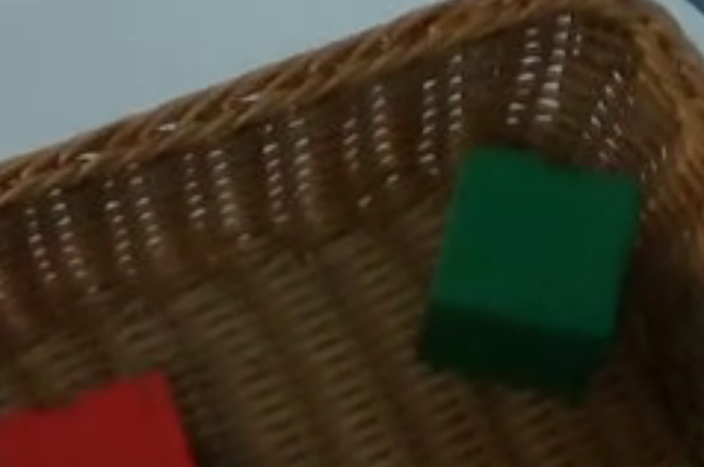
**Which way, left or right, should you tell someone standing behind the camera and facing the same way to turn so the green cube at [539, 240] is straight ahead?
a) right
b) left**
a) right

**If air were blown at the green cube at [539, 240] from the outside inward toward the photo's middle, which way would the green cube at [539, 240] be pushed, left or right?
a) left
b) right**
a) left

